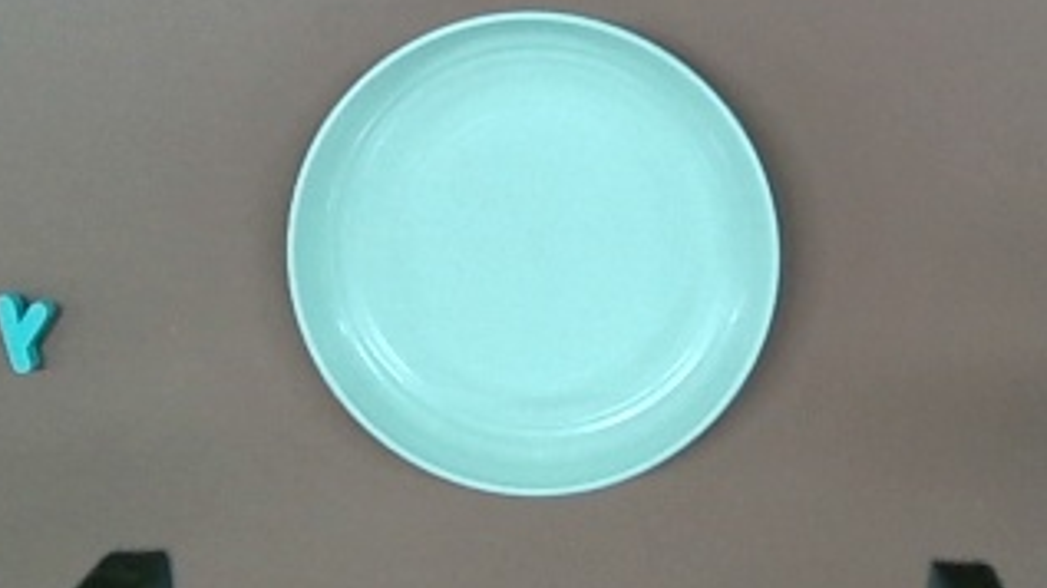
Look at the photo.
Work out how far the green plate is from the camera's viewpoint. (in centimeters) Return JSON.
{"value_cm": 53.6}
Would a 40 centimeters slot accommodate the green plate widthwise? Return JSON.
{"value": true}
